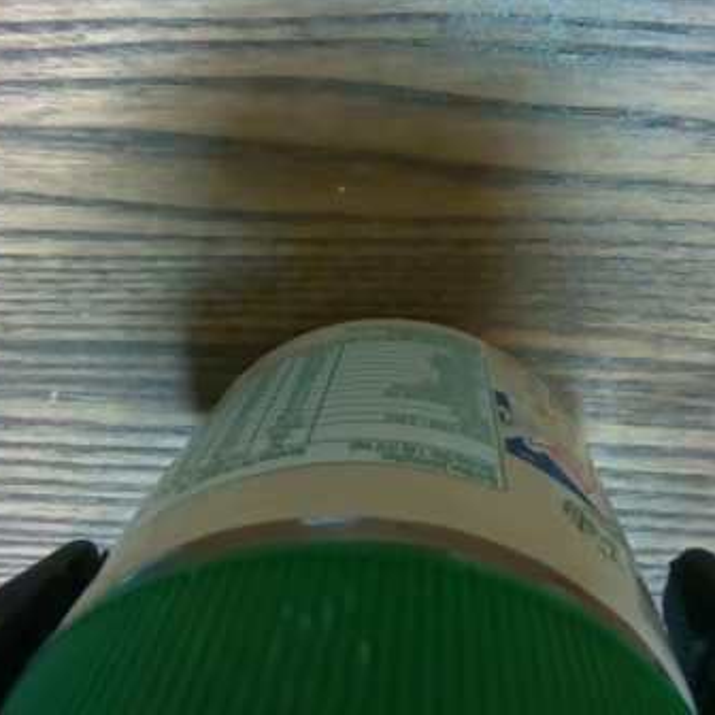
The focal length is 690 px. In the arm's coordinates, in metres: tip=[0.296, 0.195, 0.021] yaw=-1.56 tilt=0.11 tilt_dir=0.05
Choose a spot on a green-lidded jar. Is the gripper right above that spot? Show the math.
Green-lidded jar: at (350, 418)
Going straight down, the gripper lands at: (407, 476)
Error right in the picture ≈ -0.007 m
Error up in the picture ≈ 0.028 m
Picture right, in the arm's axes = (cos(yaw), sin(yaw)) = (cos(-1.56), sin(-1.56)) = (0.011, -1.000)
Picture up, in the arm's axes = (-sin(yaw), cos(yaw)) = (1.000, 0.011)
Move = error right × picture right + error up × picture up = -0.007 × (0.011, -1.000) + 0.028 × (1.000, 0.011) = (0.028, 0.007) m
New position = tip + move = (0.296, 0.195) + (0.028, 0.007) = (0.324, 0.202) m
Distance to move = √(0.028² + 0.007²) = 0.029 m
Lined up (within 0.02 m)? 0.029 ≥ 0.02, so no
